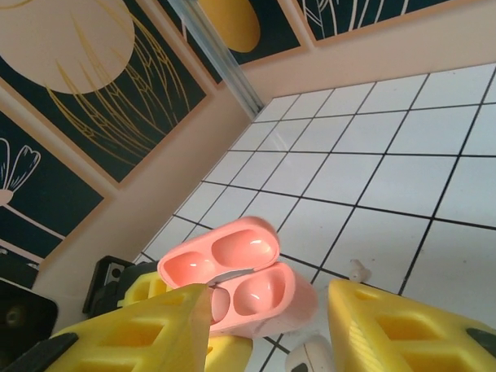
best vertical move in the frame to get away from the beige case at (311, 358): up
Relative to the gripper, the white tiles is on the right.
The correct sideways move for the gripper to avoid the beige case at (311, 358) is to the left.
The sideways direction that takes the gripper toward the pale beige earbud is right.
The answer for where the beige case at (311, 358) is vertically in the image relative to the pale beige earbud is down.
